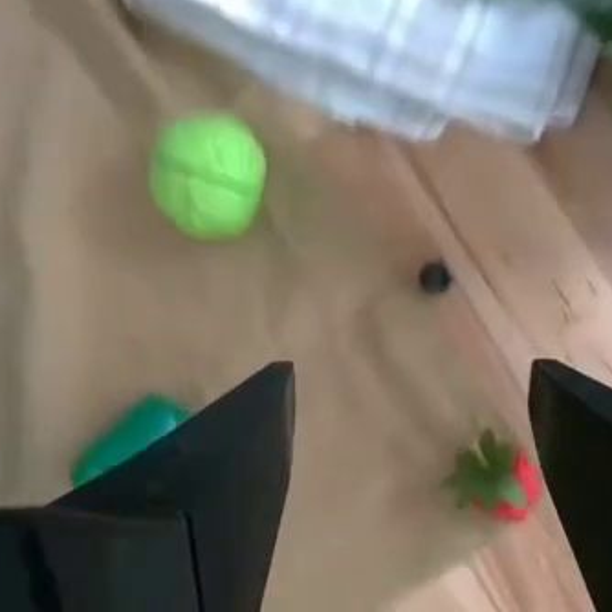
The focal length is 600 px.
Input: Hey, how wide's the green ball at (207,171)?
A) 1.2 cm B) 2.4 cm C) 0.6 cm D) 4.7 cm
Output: D) 4.7 cm
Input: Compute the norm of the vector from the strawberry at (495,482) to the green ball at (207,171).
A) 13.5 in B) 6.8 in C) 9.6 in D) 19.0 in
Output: B) 6.8 in
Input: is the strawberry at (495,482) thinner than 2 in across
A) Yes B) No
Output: A) Yes
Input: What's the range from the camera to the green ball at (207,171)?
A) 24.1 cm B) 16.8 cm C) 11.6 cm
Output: A) 24.1 cm
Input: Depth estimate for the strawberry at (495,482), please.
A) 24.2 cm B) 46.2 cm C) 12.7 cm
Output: A) 24.2 cm
